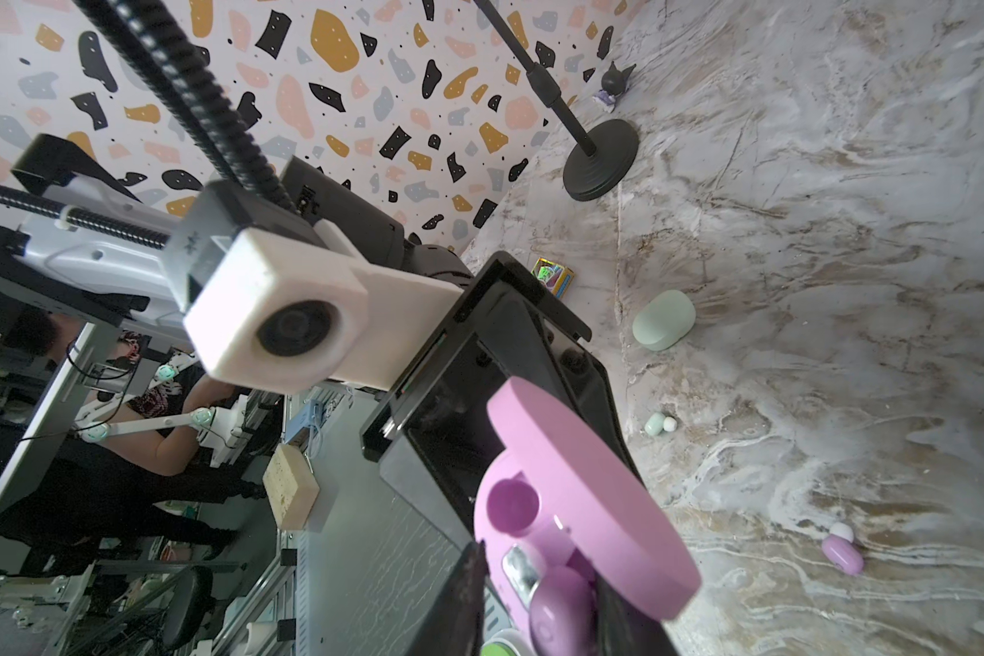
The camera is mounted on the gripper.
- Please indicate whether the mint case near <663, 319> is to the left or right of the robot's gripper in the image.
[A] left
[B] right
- [B] right
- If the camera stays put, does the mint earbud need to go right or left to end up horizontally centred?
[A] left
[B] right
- [A] left
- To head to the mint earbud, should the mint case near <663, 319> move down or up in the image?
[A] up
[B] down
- [B] down
